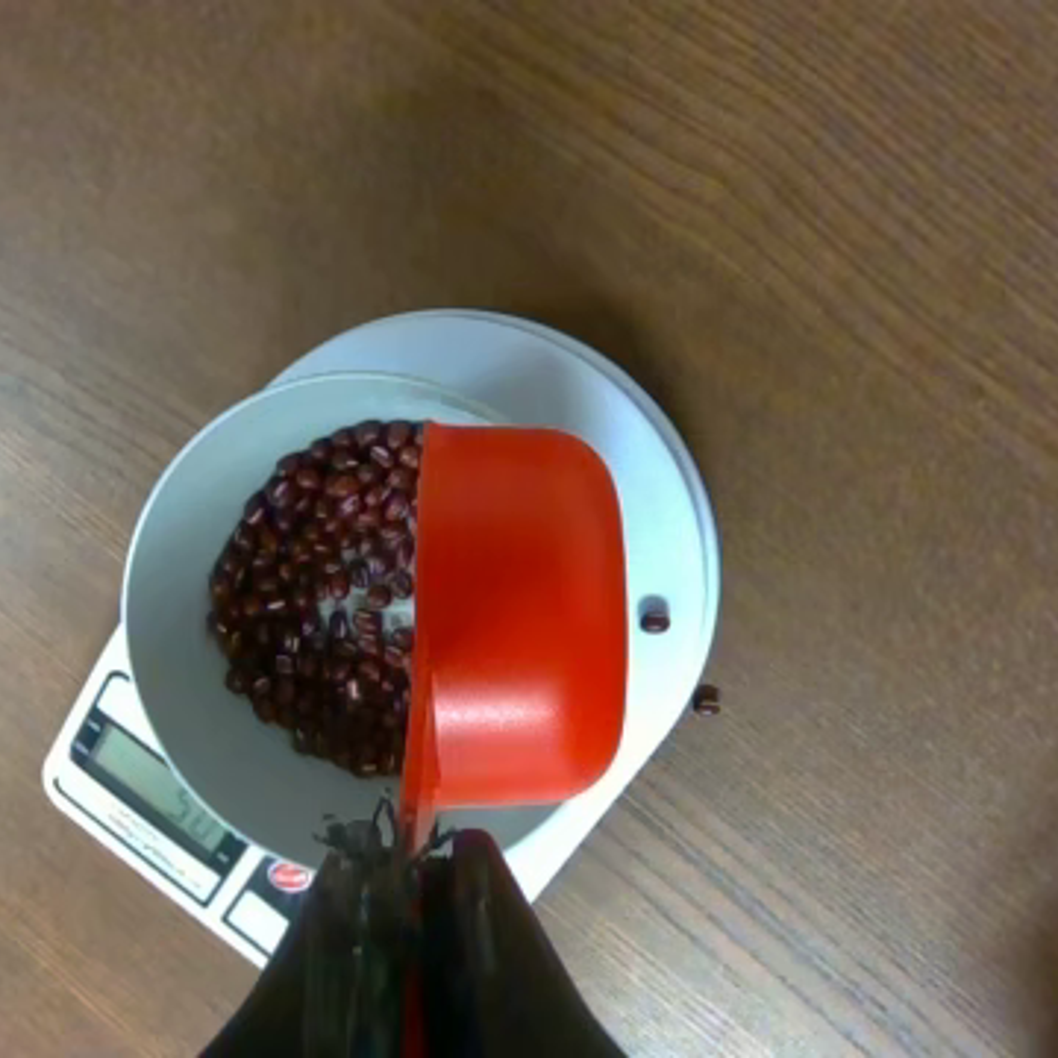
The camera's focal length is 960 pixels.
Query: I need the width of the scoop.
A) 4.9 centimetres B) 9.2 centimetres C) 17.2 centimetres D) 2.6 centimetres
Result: D)
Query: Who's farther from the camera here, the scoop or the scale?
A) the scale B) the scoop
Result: A)
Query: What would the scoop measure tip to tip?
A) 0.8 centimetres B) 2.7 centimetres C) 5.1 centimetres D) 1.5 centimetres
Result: C)
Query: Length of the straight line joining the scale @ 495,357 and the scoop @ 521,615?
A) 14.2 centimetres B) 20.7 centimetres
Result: A)
